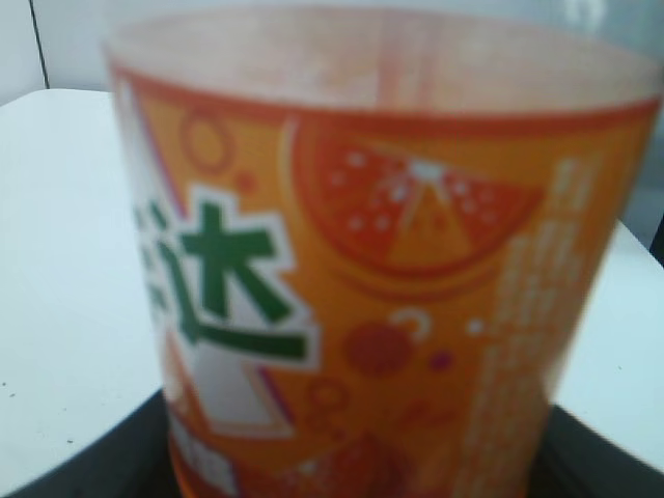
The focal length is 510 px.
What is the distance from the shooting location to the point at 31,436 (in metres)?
0.18

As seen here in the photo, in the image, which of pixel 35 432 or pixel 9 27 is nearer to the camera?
pixel 35 432

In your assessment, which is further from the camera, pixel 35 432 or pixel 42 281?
pixel 42 281

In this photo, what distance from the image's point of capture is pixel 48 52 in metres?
0.60

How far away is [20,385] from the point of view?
0.20m

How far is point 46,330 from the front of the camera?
23.4cm

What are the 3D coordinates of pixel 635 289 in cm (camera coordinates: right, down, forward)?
(17.7, 3.4, 30.0)

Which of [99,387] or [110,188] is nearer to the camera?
[99,387]

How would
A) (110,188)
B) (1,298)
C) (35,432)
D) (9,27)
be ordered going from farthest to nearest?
(9,27) > (110,188) > (1,298) > (35,432)

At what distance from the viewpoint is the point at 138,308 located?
9.88 inches

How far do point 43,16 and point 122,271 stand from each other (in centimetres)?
44.7

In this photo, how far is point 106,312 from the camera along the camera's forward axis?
0.814 ft

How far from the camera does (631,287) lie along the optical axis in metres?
0.30

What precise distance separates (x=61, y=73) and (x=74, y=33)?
0.05 m

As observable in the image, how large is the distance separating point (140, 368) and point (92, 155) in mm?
266

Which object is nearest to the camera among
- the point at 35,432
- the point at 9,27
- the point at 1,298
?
the point at 35,432

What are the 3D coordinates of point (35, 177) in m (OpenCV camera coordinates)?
(-0.216, -0.039, 0.375)

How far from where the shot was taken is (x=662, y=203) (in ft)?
1.40

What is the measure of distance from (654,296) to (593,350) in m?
0.08

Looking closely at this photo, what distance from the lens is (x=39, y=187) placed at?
1.188 ft

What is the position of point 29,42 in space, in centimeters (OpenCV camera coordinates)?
(-34.0, -21.4, 57.8)

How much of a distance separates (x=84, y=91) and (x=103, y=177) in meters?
0.26

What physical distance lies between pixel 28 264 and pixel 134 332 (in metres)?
0.09
